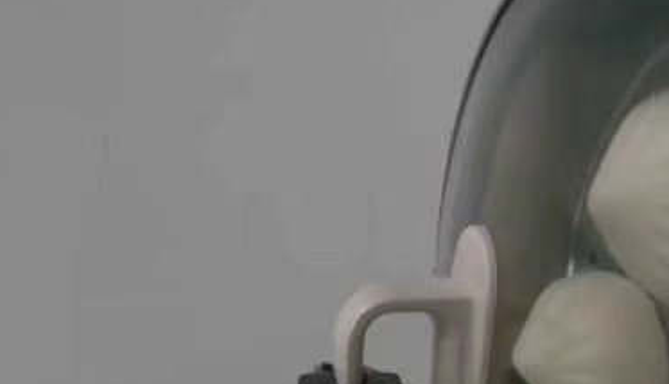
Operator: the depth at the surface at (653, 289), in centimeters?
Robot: 19.8 cm.
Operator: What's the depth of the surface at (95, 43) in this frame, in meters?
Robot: 0.471 m.
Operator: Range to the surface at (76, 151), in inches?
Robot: 18.6 in.
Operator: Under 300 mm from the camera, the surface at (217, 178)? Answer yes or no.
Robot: No.
